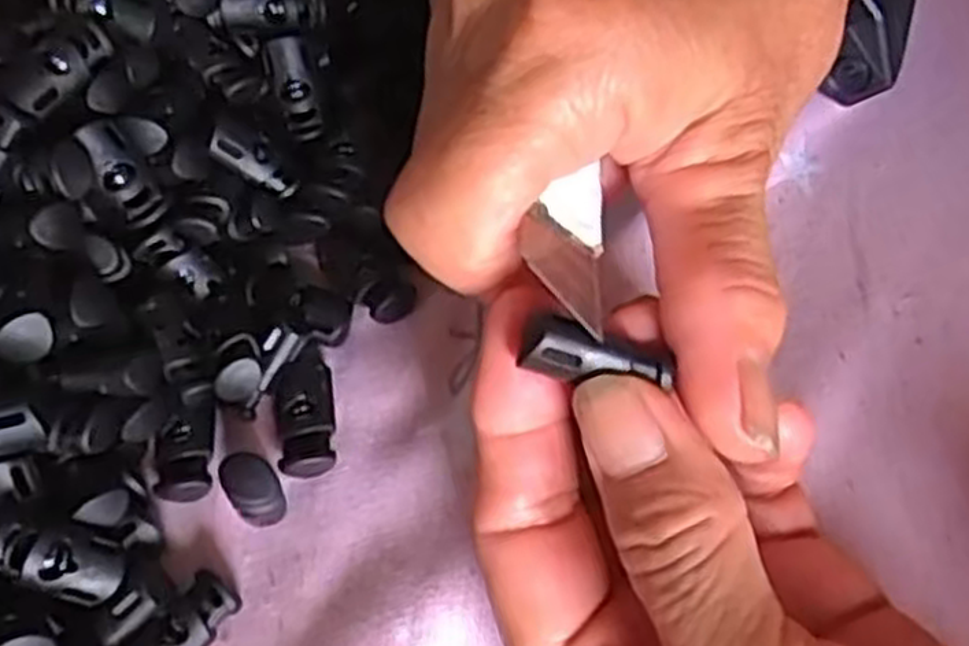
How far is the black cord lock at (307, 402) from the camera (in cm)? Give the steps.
Opposite edges: (306, 344), (314, 477)
Real size ≈ 3.3 cm
Size in the image = √((314 - 306)² + (477 - 344)²) = 133 px
Focal length ≈ 1000 px
Depth = focal length · real size / size in the image = 1000 · 3.3 / 133 = 24.8 cm
